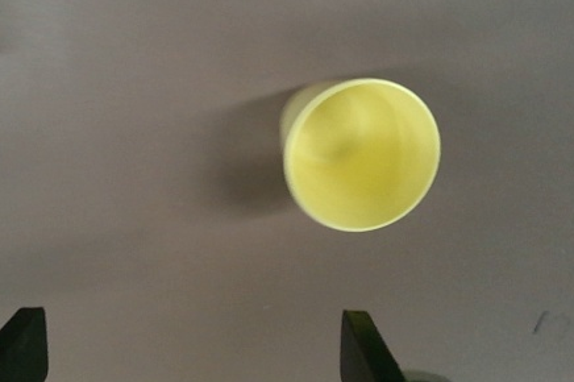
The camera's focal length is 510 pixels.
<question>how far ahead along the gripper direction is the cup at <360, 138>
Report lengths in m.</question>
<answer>0.167 m</answer>
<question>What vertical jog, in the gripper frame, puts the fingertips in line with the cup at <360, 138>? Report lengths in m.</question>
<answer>0.054 m up</answer>
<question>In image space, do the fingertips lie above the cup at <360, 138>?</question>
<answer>nope</answer>
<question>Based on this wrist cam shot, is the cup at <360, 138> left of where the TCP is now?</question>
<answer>nope</answer>
